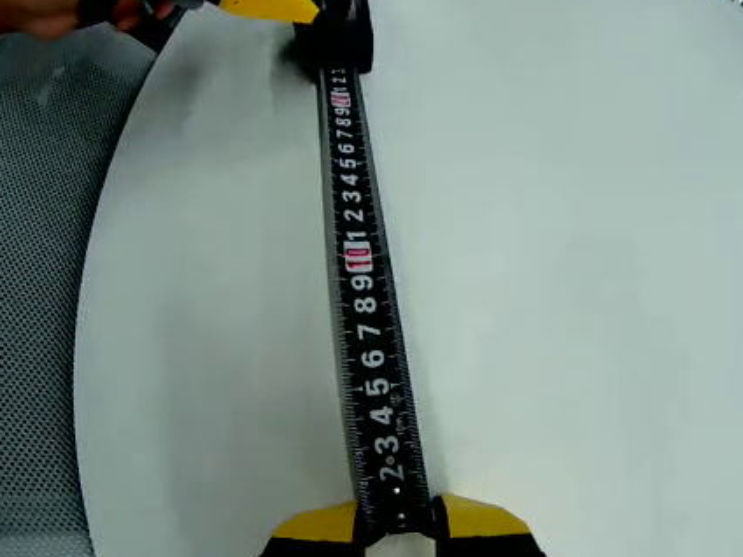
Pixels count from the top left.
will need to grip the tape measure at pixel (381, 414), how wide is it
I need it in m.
0.023 m.

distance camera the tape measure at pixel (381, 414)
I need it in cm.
11.9 cm.

